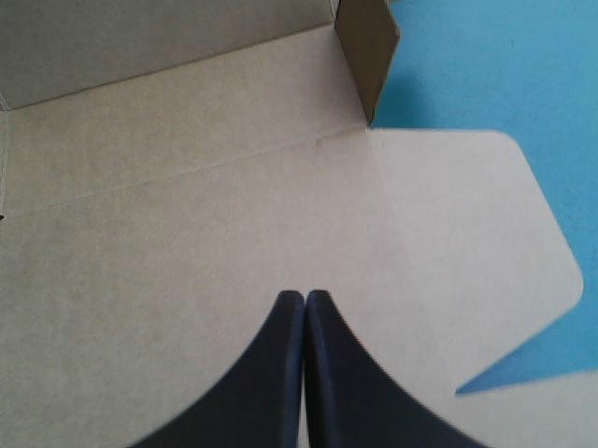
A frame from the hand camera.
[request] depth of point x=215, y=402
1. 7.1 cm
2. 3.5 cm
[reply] 1.
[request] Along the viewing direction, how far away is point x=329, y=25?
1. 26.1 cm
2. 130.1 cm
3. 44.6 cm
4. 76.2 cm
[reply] 3.
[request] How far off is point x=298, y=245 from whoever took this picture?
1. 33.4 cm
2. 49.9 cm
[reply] 1.
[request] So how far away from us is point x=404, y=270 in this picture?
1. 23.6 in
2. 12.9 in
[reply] 2.
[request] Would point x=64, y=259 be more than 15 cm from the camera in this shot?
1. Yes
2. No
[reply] 1.
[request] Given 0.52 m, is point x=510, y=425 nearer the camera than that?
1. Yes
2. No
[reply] 1.
